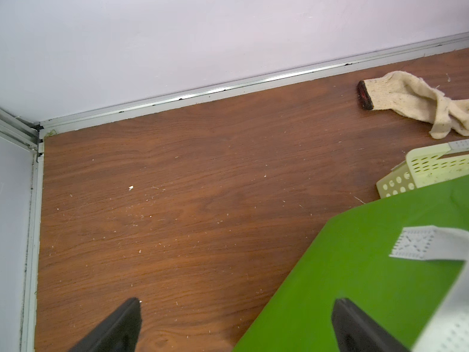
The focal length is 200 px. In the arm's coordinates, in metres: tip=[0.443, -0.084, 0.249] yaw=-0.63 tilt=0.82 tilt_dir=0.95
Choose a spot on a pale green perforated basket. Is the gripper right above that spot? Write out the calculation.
Pale green perforated basket: pixel (436, 163)
Where the gripper would land: (236, 276)
Offset right in the picture ≈ 0.311 m
Offset up in the picture ≈ 0.151 m
Picture right, in the arm's axes = (cos(yaw), sin(yaw)) = (cos(-0.63), sin(-0.63)) = (0.808, -0.589)
Picture up, in the arm's axes = (-sin(yaw), cos(yaw)) = (0.589, 0.808)
Move = offset right × picture right + offset up × picture up = 0.311 × (0.808, -0.589) + 0.151 × (0.589, 0.808) = (0.340, -0.061) m
Goal = tip + move = (0.443, -0.084) + (0.340, -0.061) = (0.783, -0.145) m
Length of the move = √(0.340² + (-0.061)²) = 0.345 m
Lined up (within 0.02 m)? 0.345 ≥ 0.02, so no
